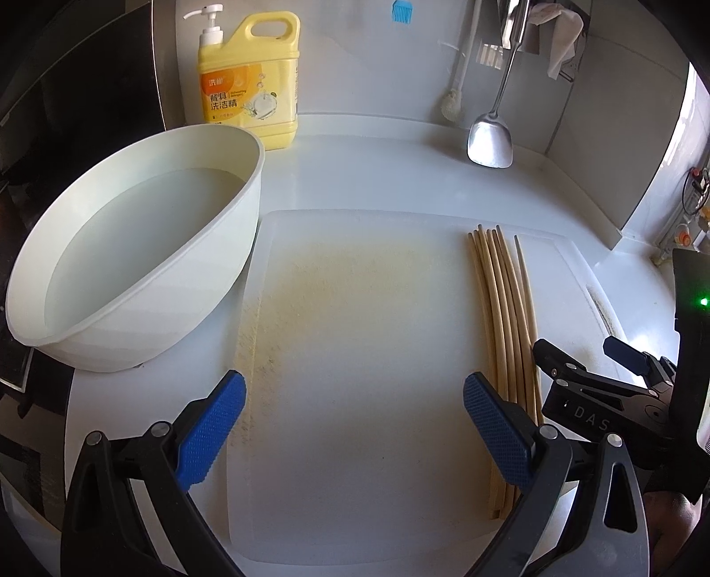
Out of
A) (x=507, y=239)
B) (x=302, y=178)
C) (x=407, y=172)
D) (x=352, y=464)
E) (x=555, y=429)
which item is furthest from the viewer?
(x=407, y=172)

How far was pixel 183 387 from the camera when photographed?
145mm

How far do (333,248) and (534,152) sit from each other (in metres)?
0.549

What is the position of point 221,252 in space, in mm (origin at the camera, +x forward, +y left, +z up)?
(146, 79, 26)

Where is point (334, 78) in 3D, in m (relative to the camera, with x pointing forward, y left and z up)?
(0.330, 0.033, 0.347)

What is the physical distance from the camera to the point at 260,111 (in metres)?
0.290

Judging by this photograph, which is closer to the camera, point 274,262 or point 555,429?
point 555,429

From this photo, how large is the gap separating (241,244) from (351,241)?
9.2 cm

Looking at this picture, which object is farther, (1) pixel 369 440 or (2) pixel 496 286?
(2) pixel 496 286

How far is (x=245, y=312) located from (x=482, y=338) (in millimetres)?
167

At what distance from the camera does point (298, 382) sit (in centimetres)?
15.0

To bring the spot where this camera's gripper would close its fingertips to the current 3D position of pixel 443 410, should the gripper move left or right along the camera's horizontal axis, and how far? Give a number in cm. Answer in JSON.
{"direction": "right", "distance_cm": 5.3}

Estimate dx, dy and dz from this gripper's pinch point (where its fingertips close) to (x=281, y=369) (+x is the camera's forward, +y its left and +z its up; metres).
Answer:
(0.024, 0.044, -0.008)

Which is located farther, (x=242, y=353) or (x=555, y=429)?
(x=242, y=353)

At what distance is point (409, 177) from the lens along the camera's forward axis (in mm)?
325

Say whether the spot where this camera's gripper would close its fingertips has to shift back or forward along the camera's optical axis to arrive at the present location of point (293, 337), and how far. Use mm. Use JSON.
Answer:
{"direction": "forward", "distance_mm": 37}

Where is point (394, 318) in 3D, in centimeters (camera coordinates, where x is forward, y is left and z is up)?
(18.3, -2.7, -1.5)

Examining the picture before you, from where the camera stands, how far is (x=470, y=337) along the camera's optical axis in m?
0.178

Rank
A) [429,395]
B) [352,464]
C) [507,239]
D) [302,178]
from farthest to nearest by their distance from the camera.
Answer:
[302,178]
[507,239]
[429,395]
[352,464]

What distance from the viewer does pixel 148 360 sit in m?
0.145

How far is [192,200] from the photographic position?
22.8 centimetres

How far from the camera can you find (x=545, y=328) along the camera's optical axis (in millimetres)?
190

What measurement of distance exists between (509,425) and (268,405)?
0.403ft

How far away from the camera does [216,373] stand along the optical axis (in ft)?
0.505

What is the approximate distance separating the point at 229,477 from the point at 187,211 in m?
0.228

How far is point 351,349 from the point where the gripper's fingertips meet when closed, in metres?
0.036

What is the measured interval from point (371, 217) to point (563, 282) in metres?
0.218
